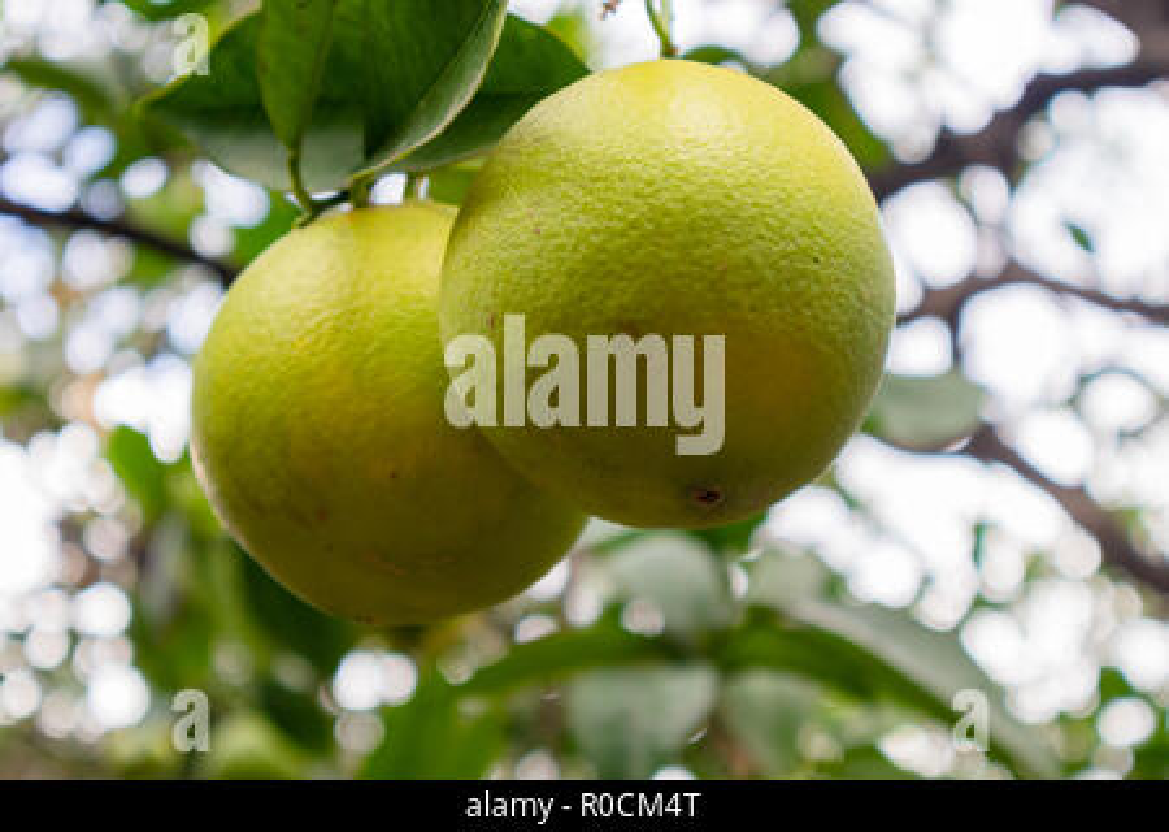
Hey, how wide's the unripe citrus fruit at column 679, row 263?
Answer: Around 75 mm, I'd say.
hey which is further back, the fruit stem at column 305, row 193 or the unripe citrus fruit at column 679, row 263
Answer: The fruit stem.
